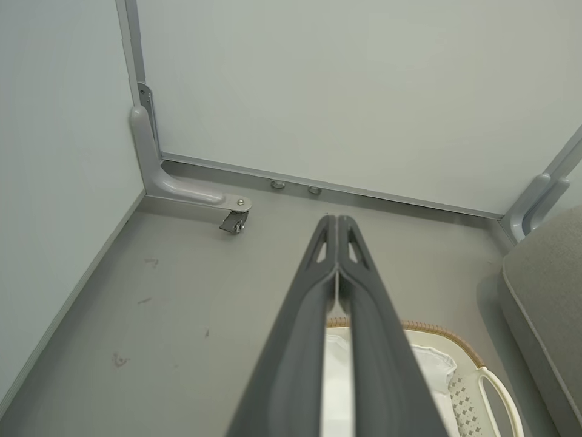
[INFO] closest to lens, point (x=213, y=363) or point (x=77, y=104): Point (x=77, y=104)
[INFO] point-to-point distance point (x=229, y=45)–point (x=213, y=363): 0.56 m
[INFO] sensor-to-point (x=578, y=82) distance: 0.53 m
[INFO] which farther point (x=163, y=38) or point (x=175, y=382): Point (x=163, y=38)
